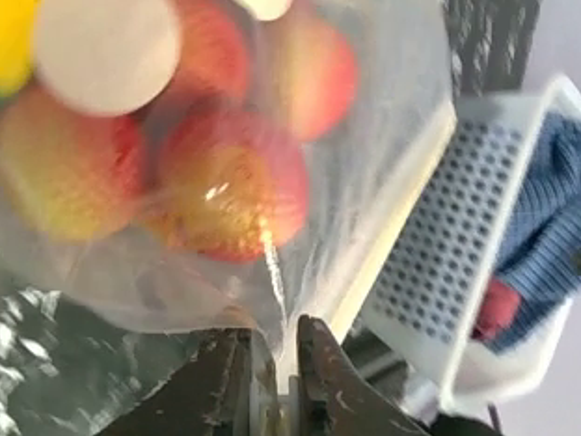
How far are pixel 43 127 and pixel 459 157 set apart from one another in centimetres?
44.8

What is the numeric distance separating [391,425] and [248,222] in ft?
0.197

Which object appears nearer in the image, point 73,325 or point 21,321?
point 21,321

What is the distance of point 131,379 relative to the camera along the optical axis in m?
0.402

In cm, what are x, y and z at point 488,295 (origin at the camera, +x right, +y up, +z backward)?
(16.4, -6.4, -60.0)

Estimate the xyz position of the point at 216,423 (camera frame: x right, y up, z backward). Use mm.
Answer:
(-9, -25, -89)

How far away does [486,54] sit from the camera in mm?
674

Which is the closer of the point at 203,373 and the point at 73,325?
the point at 203,373

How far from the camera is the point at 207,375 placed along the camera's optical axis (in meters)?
0.105

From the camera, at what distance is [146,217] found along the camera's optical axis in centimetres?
14.1

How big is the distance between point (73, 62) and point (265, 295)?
0.057 m

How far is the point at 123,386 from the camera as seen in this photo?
39.9 cm

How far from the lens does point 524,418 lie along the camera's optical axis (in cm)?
85.7

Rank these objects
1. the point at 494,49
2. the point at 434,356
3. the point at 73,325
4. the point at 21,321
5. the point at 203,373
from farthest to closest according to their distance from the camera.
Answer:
the point at 494,49 > the point at 434,356 > the point at 73,325 > the point at 21,321 > the point at 203,373

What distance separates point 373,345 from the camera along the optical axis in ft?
2.129

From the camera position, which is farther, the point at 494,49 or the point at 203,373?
the point at 494,49

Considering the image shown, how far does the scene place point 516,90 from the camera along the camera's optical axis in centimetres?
76.8

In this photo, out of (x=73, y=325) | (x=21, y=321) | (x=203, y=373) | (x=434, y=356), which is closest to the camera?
(x=203, y=373)

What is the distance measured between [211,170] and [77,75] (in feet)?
0.102

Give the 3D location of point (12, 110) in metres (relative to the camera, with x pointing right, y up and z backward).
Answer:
(-0.053, 0.020, -0.138)

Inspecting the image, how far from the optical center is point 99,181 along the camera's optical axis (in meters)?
0.140

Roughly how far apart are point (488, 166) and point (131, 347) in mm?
289
